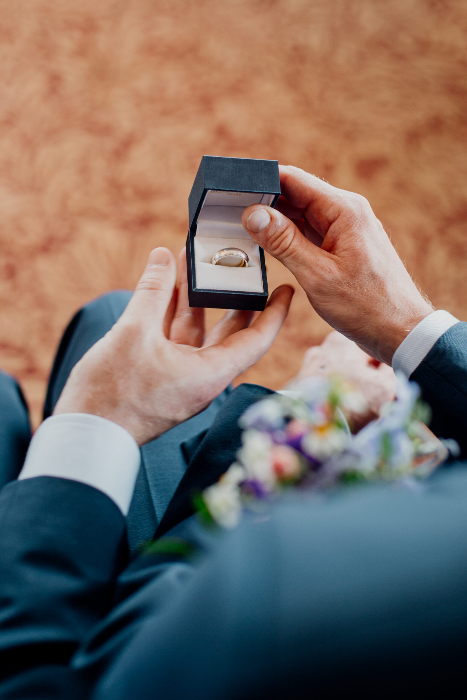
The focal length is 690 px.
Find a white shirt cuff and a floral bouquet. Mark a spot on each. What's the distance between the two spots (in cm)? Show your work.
White shirt cuff: at (85, 455), depth ≈ 35.0 cm
Floral bouquet: at (323, 445), depth ≈ 29.6 cm
Offset in the image plane ≈ 11.4 cm
Depth offset = 35.0 - 29.6 = 5.4 cm
Total distance = √(offset in the image plane² + depth offset²) = √(11.4² + 5.4²) = 12.6 cm
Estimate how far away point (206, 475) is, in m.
0.38
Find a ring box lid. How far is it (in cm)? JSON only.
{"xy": [229, 194], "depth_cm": 43.4}
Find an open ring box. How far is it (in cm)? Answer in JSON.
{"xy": [228, 231], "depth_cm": 47.5}
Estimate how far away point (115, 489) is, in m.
0.35
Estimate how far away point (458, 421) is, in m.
0.40
